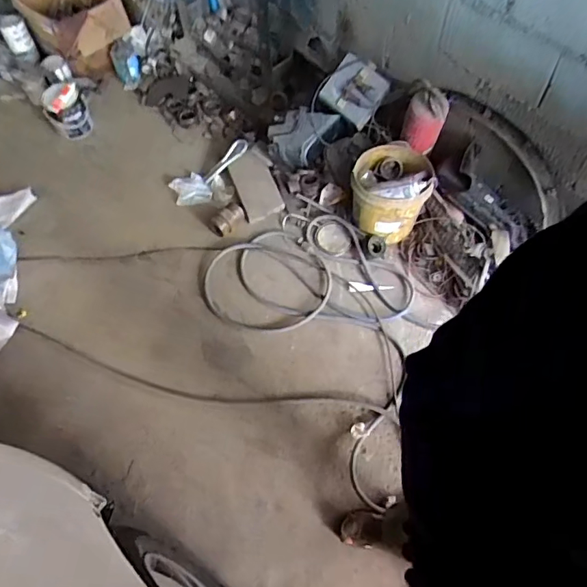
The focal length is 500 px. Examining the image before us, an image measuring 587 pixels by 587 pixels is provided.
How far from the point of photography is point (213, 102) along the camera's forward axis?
7.526 ft

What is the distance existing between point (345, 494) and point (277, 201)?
3.593 ft

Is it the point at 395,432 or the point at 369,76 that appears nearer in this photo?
the point at 395,432

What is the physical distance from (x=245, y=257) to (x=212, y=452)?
70.5 cm

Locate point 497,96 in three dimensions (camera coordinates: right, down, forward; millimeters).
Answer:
(645, -624, 1578)

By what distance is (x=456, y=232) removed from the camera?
167.5 cm

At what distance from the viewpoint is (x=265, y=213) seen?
1940 millimetres

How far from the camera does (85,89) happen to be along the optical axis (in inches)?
87.84

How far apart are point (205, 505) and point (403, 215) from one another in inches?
44.02

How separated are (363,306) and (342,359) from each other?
0.212 meters

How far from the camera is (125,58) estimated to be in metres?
2.375

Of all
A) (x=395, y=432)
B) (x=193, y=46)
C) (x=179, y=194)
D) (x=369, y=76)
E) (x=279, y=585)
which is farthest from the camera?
(x=193, y=46)

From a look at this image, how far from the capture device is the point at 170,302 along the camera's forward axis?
1.831m

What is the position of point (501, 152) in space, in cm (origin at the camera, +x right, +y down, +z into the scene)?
(73.5, -49.6, 175.6)

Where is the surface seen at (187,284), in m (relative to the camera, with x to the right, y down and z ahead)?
(-0.393, -0.034, 1.841)

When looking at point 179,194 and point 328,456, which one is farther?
point 179,194

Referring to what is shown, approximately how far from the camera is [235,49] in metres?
2.385

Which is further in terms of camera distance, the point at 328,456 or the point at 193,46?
the point at 193,46

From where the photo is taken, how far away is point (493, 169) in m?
1.802

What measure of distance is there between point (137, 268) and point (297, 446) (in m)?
0.902

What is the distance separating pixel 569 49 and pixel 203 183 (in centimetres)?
131.3

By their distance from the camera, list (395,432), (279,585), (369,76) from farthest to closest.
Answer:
1. (369,76)
2. (395,432)
3. (279,585)

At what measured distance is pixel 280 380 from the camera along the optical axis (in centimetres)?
161.3
